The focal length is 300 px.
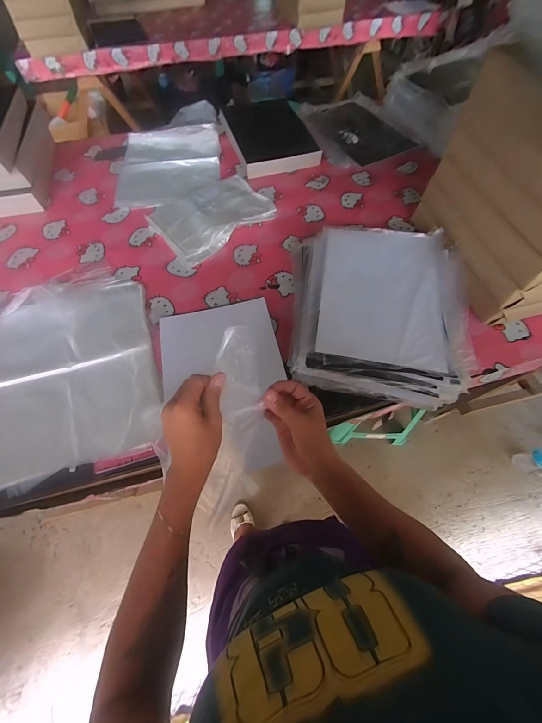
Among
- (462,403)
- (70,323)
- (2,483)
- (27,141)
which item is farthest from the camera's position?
(462,403)

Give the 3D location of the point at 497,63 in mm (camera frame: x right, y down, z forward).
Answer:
(408, -537, 541)

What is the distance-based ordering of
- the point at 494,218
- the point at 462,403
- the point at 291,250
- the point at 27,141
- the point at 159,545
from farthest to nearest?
1. the point at 462,403
2. the point at 27,141
3. the point at 291,250
4. the point at 494,218
5. the point at 159,545

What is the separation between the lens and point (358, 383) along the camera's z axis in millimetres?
593

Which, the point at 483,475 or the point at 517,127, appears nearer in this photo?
the point at 517,127

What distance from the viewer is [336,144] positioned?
3.459 feet

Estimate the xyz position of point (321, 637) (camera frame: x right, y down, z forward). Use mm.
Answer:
(39, 215, 234)

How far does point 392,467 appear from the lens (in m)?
1.428

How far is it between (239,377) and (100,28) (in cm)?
263.7

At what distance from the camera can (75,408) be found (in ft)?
2.020

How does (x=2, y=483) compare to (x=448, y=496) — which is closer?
(x=2, y=483)

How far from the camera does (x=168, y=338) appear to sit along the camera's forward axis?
0.686 metres

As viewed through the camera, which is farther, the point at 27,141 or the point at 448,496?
the point at 448,496

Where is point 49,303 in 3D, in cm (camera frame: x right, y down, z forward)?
(-54.1, -14.2, 73.3)

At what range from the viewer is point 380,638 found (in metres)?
0.225

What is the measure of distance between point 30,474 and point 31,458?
2.8 cm

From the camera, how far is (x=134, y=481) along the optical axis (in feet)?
1.883

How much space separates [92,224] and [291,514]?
133.7 cm

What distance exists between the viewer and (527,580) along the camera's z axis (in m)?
1.168

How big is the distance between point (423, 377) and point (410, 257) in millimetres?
294

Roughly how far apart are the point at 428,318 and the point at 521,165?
31.8cm

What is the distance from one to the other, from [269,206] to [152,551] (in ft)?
2.956

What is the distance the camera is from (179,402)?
0.353 metres
